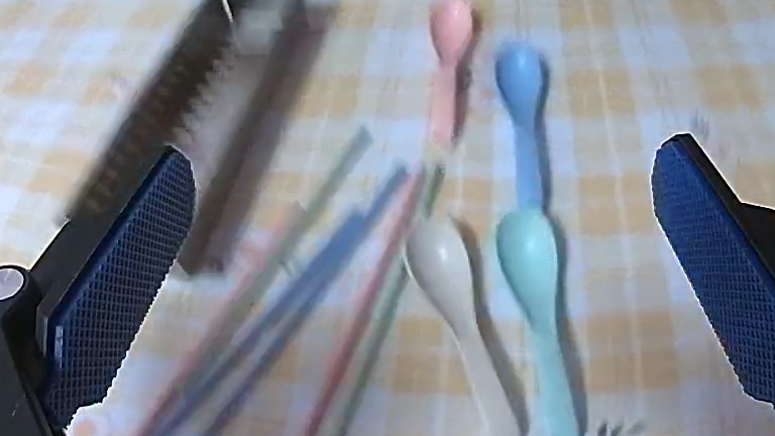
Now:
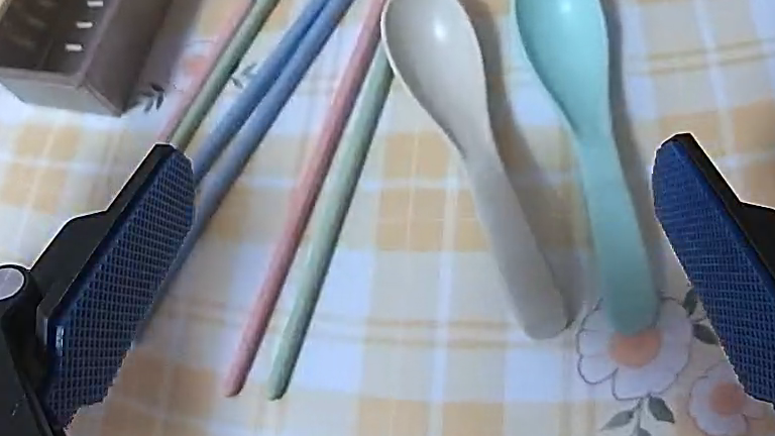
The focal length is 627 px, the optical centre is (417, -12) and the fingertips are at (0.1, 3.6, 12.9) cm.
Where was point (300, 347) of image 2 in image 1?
out of view
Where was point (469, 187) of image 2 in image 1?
[458, 352]
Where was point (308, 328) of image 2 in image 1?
out of view
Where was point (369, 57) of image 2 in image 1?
[390, 261]
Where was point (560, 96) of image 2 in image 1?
[523, 299]
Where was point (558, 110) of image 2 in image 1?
[520, 309]
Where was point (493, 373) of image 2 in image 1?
out of view
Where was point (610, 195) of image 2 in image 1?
[551, 365]
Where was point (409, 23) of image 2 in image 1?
[421, 246]
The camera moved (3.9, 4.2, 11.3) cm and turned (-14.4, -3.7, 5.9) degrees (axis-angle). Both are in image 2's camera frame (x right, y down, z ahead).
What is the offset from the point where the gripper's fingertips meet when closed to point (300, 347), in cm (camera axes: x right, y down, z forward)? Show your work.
Match in image 1: out of view, so can't triangulate
Depth: about 19.3 cm
Right of the camera: about -4.2 cm
Down from the camera: about 12.7 cm
Offset = (right, down, depth) - fingertips = (-4.2, 12.7, 19.3) - (0.1, 3.6, 12.9) = (-4.3, 9.1, 6.4) cm
Would closing now pinch that exact spot? no
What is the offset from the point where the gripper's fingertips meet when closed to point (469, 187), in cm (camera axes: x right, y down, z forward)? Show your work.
Match in image 1: (458, 352)
Lens distortion: too large to triangulate
Depth: about 22.2 cm
Right of the camera: about 1.9 cm
Down from the camera: about 7.3 cm
Offset = (right, down, depth) - fingertips = (1.9, 7.3, 22.2) - (0.1, 3.6, 12.9) = (1.8, 3.7, 9.3) cm
Would closing now pinch that exact spot? no
